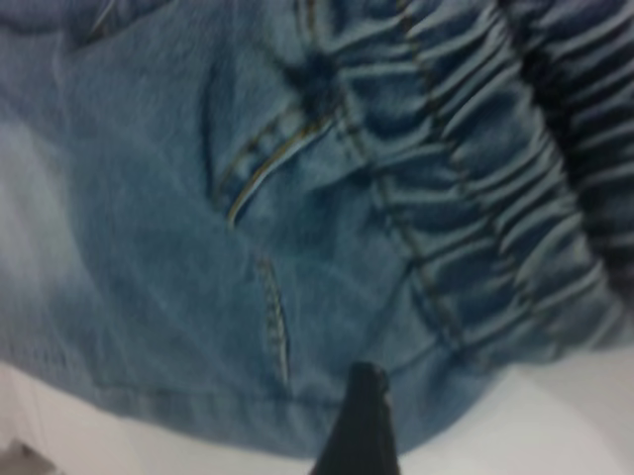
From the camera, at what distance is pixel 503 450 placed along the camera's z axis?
16.1 cm

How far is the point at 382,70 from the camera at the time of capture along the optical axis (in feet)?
0.45

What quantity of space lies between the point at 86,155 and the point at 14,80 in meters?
0.06

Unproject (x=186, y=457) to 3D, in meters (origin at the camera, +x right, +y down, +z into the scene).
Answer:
(-0.060, 0.103, 0.292)

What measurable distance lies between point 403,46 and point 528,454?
10.6 centimetres

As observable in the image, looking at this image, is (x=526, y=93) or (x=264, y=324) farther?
(x=264, y=324)

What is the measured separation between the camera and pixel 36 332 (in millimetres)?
389

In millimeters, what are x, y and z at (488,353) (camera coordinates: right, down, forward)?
(42, 27, 145)

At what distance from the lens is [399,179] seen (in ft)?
0.47

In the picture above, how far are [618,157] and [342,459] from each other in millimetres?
80

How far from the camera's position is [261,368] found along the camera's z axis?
0.722 ft

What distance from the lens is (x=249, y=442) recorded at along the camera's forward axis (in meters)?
0.24

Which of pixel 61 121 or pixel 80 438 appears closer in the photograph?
pixel 61 121

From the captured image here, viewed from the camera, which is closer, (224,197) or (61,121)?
(224,197)

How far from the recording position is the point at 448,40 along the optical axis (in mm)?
126

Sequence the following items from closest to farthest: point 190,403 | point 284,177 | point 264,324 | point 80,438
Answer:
point 284,177 < point 264,324 < point 190,403 < point 80,438

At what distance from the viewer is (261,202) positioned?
17.5cm

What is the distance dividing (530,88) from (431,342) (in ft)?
0.22

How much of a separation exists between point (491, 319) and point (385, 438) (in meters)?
0.06

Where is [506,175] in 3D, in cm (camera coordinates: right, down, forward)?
(4.1, -1.4, 12.7)

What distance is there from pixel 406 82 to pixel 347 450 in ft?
0.26

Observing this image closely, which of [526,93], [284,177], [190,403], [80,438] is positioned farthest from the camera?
[80,438]

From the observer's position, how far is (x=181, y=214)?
0.776ft
